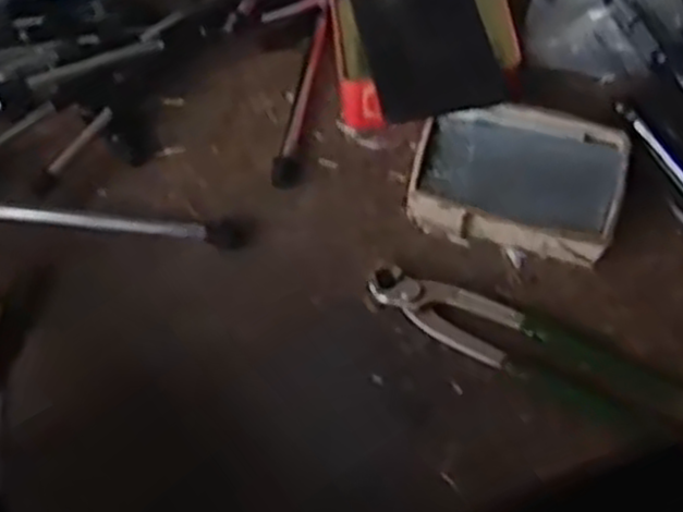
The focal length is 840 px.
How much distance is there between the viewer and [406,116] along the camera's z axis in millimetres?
558

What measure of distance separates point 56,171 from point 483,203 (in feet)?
0.894

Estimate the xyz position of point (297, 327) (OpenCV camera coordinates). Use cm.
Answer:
(-2.7, 4.4, 51.9)

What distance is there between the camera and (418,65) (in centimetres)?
54.8

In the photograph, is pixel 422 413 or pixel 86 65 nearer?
pixel 422 413

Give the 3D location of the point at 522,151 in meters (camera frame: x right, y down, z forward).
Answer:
(0.116, -0.067, 0.534)

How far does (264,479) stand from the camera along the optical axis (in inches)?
19.81

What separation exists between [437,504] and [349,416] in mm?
72

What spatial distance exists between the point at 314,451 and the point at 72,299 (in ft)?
0.578

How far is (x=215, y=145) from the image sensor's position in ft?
1.908

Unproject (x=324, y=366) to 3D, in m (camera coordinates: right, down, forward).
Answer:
(-0.011, 0.067, 0.511)

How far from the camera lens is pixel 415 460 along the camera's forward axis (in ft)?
1.597

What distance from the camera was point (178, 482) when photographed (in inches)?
19.65

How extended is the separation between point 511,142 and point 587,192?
0.190 ft

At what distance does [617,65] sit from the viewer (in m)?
0.557

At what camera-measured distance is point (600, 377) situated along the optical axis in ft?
1.637

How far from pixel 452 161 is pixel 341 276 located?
102 mm

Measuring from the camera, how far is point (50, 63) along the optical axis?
0.554 meters

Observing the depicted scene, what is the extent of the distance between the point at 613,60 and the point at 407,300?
0.217 meters

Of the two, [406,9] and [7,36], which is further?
[7,36]

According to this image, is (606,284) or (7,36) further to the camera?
(7,36)
